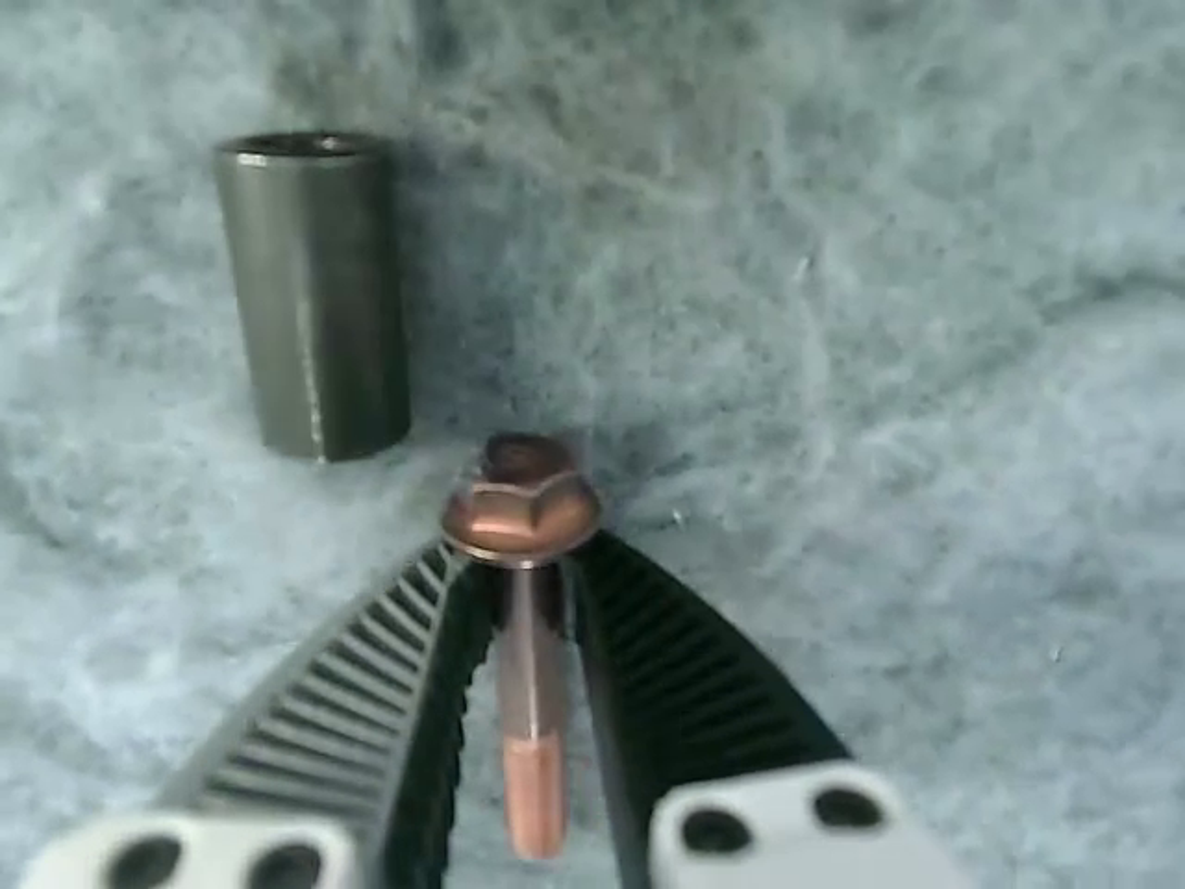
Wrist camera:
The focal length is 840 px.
gripper opening for the dark sleeve	1.7 cm.
the copper bolt depth value	11.6 cm.
approx. length of the dark sleeve	3.4 cm.
